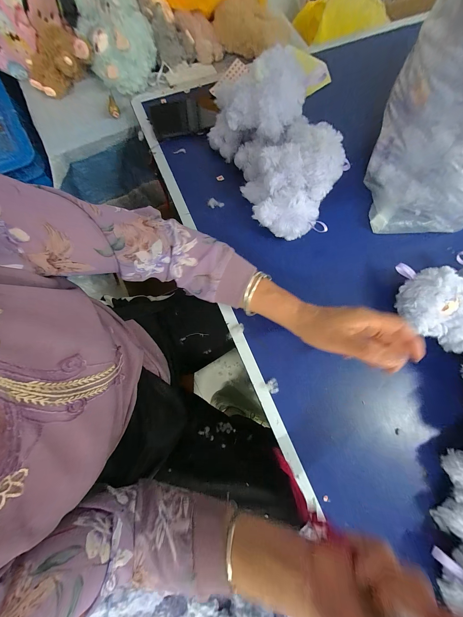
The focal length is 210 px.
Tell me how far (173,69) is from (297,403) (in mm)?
715

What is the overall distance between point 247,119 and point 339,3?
2.461 feet

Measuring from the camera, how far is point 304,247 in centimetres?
39.4

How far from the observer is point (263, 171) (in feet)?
1.114

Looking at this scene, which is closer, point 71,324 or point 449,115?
point 71,324

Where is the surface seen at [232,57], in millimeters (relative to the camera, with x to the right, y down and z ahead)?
(3, -559, 479)

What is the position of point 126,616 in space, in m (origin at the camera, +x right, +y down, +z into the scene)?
(-0.307, 0.897, 0.626)

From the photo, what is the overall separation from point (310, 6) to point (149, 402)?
1.280 metres

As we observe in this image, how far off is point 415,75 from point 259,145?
234 mm

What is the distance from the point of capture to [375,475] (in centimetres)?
31.7

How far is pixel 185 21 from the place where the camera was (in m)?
0.441

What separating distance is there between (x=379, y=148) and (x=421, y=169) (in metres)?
0.088

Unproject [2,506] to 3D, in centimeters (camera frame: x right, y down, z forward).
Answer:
(-18.4, 15.9, 17.3)

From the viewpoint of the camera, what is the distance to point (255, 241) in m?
0.397

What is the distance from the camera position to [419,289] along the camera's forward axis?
1.077ft

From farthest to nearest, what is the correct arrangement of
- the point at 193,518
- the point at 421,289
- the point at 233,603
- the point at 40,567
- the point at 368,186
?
the point at 233,603, the point at 368,186, the point at 421,289, the point at 193,518, the point at 40,567

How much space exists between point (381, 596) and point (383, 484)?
0.192 metres

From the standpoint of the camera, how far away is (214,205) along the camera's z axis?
0.395 meters

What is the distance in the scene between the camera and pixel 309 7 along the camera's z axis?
2.355 ft

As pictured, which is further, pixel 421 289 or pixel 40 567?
pixel 421 289

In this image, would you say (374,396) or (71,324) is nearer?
(71,324)

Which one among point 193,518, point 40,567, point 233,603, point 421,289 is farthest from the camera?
point 233,603

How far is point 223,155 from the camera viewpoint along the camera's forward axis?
1.356 feet
